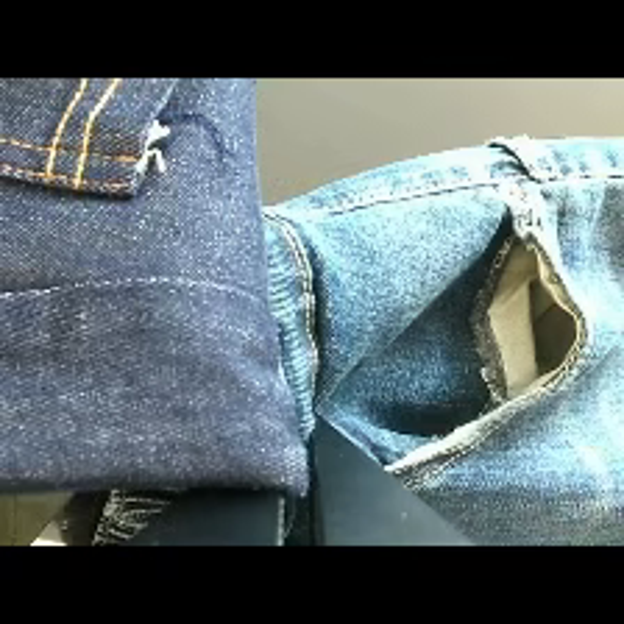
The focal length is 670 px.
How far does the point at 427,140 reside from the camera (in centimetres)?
24.9

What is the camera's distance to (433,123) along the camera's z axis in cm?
24.9

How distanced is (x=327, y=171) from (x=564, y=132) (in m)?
0.100

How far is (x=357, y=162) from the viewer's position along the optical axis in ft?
0.797

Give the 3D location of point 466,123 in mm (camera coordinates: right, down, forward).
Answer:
(66, -76, 253)

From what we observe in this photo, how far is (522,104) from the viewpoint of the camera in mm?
258

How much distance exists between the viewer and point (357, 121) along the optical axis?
242 mm

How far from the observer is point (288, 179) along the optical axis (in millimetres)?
237

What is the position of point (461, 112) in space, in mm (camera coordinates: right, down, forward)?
(64, -80, 252)

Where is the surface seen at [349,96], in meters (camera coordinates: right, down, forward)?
(0.021, -0.082, 0.241)

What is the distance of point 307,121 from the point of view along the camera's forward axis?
23.7 cm

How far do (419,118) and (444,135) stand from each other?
0.038ft

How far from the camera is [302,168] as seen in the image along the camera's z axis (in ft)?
0.780

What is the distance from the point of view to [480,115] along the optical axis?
254 millimetres
